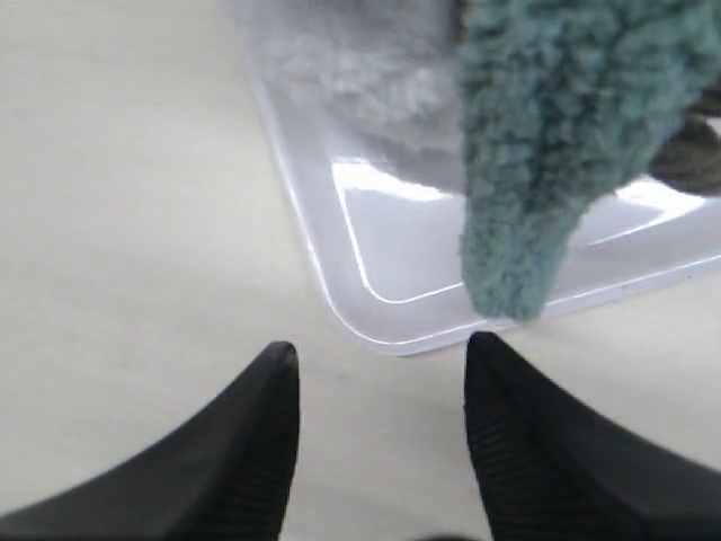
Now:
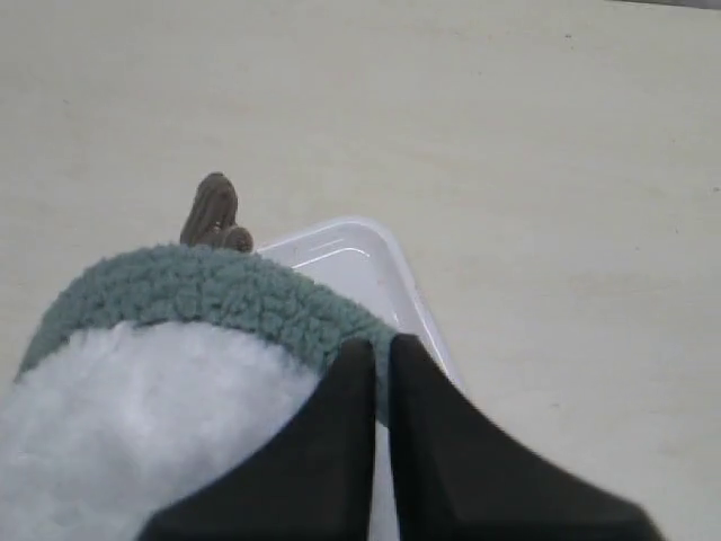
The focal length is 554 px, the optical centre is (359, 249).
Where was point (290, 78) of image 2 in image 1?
out of view
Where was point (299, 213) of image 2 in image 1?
out of view
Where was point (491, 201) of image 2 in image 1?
out of view
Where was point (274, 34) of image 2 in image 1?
out of view
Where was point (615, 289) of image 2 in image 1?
out of view
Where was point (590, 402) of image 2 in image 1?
out of view
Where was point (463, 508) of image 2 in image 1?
on the gripper
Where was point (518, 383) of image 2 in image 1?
out of view
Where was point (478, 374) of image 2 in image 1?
out of view
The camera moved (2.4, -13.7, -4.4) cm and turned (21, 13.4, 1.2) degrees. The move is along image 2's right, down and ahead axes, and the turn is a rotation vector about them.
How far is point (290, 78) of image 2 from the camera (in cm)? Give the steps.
Same point in image 1: out of view, so can't triangulate
Depth ≈ 40.8 cm
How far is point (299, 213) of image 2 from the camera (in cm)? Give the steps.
Same point in image 1: out of view, so can't triangulate
Depth ≈ 35.9 cm
